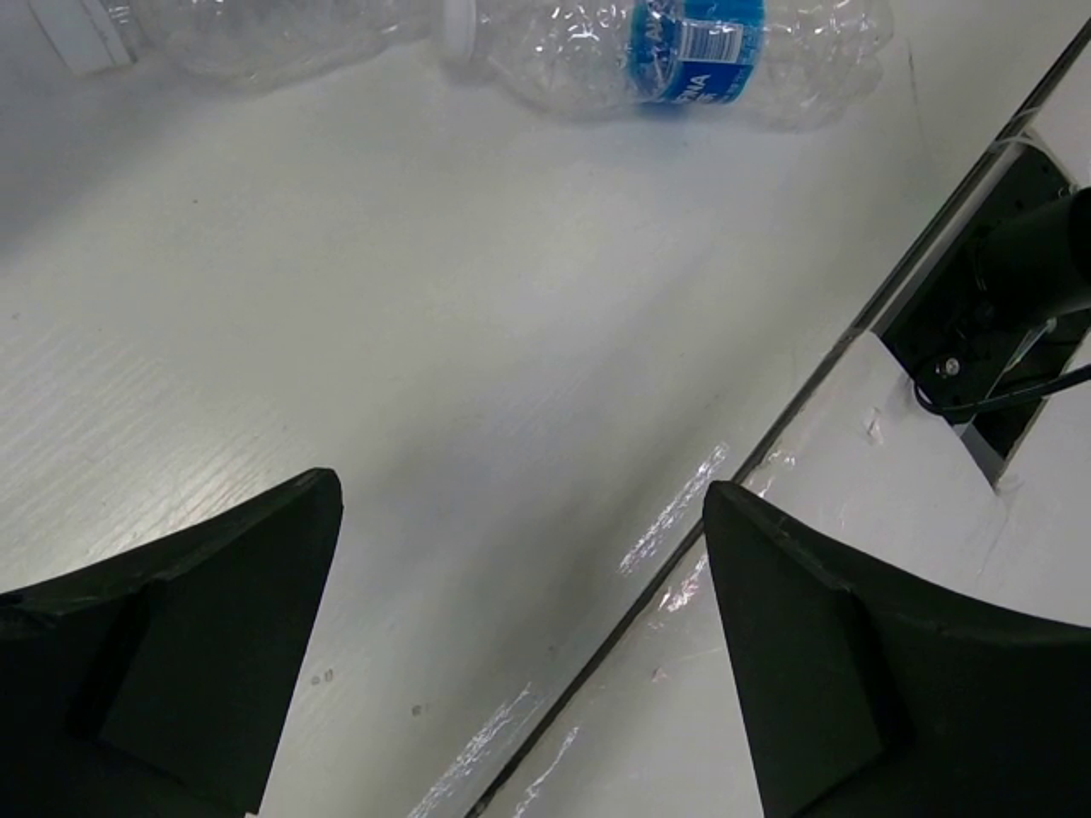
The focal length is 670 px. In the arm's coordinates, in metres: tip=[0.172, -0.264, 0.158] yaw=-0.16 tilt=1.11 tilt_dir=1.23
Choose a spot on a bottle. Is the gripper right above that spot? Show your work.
Bottle: pixel (790, 60)
Going straight down, the gripper lands at: (418, 516)
Error right in the picture ~ 0.177 m
Error up in the picture ~ 0.239 m
Picture right, in the arm's axes = (cos(yaw), sin(yaw)) = (cos(-0.16), sin(-0.16)) = (0.987, -0.159)
Picture up, in the arm's axes = (-sin(yaw), cos(yaw)) = (0.159, 0.987)
Move = error right * picture right + error up * picture up = 0.177 * (0.987, -0.159) + 0.239 * (0.159, 0.987) = (0.213, 0.208) m
New position = tip + move = (0.172, -0.264) + (0.213, 0.208) = (0.385, -0.056) m
Distance to move = sqrt(0.213**2 + 0.208**2) = 0.298 m
Lined up (within 0.02 m)? 0.298 >= 0.02, so no
